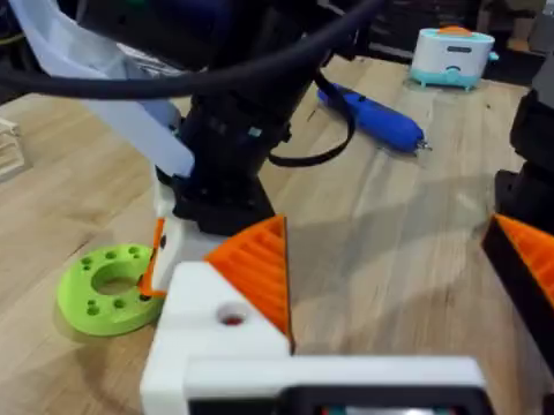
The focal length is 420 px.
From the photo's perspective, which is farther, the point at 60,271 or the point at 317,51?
the point at 60,271

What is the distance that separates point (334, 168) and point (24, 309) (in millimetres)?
366

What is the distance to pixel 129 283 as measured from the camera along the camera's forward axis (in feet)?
1.207

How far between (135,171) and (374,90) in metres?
0.466

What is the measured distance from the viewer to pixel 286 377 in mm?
115

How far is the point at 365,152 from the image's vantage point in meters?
0.580

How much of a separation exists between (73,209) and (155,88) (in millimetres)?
350

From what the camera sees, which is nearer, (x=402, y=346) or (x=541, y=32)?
(x=402, y=346)

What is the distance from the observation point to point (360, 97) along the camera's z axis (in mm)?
634

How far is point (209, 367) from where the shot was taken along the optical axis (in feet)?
0.406

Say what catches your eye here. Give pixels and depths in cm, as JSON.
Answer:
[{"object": "blue screwdriver", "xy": [372, 115], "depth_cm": 59.7}]

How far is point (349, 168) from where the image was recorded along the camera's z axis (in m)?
0.544

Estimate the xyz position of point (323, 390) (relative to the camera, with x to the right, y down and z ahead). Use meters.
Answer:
(0.012, 0.048, 0.110)

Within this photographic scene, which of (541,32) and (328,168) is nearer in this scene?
(328,168)

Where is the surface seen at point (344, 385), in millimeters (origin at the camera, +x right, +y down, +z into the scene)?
(18, 47, 111)

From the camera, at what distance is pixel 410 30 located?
5.342ft

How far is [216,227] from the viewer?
0.842 feet
